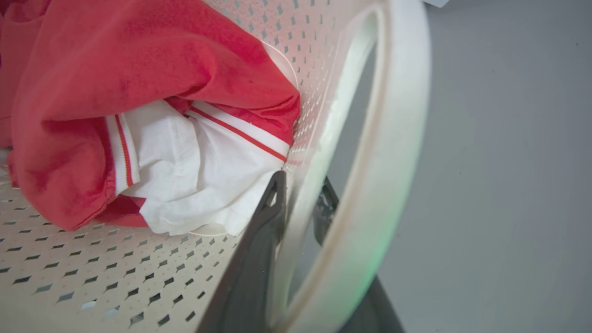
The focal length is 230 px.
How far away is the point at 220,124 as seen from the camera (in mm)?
209
